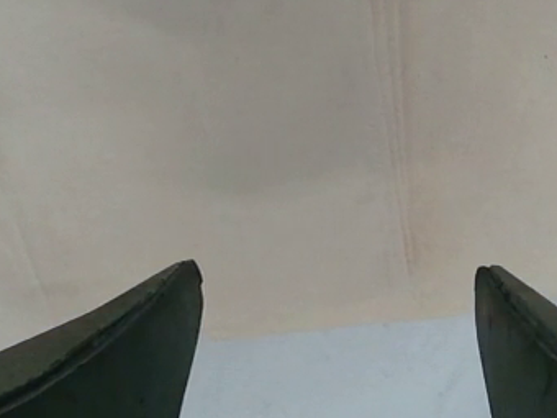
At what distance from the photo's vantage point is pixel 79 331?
0.10 m

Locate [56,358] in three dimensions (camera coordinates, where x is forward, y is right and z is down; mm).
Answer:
(93, -30, 20)

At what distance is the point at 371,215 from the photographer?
280 mm

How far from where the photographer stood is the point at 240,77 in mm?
231

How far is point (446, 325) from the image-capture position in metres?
0.34

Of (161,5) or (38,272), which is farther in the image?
(38,272)

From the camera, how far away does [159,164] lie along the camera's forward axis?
0.25m

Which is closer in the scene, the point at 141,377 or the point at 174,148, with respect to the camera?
the point at 141,377

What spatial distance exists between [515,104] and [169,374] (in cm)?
18.4

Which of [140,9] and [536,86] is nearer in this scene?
[140,9]

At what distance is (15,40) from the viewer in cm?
21.4

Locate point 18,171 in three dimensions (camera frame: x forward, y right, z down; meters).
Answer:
(0.245, -0.093, -0.014)

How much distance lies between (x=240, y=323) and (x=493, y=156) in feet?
0.47

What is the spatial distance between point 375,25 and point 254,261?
0.387 feet

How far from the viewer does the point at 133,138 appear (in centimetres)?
24.2

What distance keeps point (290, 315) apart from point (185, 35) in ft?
0.49

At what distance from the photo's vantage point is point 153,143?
244 millimetres
